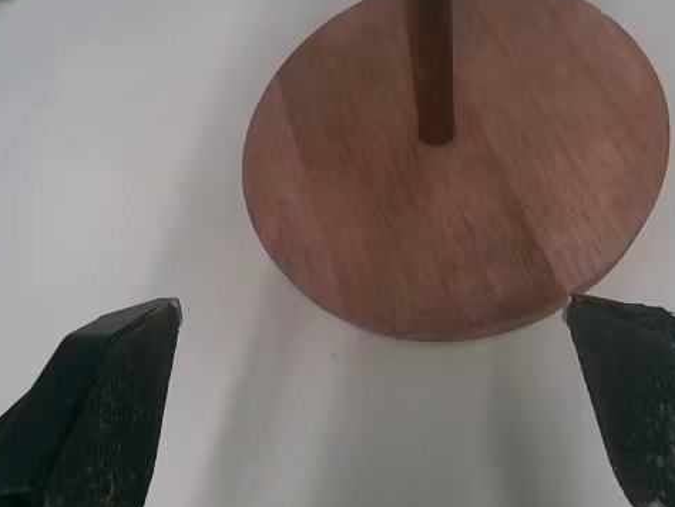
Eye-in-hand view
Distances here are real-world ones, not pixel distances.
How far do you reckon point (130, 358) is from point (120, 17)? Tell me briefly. Somewhere around 0.250m.
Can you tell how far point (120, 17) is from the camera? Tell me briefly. Somewhere near 0.277m.
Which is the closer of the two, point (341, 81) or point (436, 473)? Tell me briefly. Point (436, 473), by the look of it.
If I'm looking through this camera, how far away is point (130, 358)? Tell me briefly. Estimated at 0.079m.
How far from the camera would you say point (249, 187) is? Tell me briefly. I'd estimate 0.202m.
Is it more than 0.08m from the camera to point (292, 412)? yes
